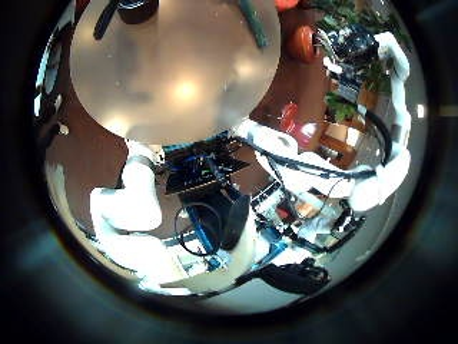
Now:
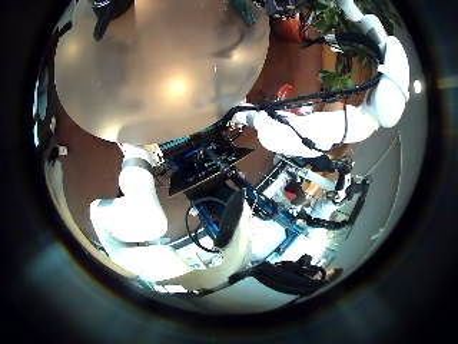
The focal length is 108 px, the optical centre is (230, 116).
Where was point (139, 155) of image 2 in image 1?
[143, 153]
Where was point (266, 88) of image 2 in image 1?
[271, 104]
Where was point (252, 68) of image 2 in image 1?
[259, 88]
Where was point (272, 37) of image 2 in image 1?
[282, 58]
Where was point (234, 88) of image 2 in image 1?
[239, 105]
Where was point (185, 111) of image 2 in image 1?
[193, 119]
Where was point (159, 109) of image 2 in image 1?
[170, 115]
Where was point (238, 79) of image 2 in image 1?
[244, 98]
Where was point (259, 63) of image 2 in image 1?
[266, 85]
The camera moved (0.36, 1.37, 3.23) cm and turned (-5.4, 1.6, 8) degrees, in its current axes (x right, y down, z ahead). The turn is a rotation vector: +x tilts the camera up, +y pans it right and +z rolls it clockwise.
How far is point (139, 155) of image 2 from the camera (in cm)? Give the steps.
Same point in image 1: (143, 153)
Lens distortion: too large to triangulate
Estimated depth ~ 23.7 cm
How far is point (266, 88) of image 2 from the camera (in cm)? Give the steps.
Same point in image 1: (271, 104)
Lens distortion: small
With the camera's turn undone = (271, 104) rotated by (5.4, -1.6, -8) degrees = (265, 88)
Parallax in x = 265 - 266 = -1 px, too small to triangulate
Estimated depth ~ 174.8 cm
